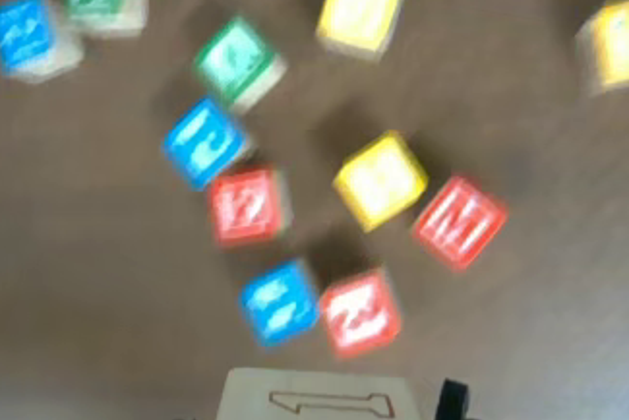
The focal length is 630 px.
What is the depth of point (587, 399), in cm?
31.4
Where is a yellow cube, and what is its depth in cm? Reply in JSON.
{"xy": [380, 180], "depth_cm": 29.5}
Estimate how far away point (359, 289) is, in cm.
30.1
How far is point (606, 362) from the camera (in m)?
0.311
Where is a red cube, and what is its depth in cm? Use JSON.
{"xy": [461, 219], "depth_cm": 28.9}
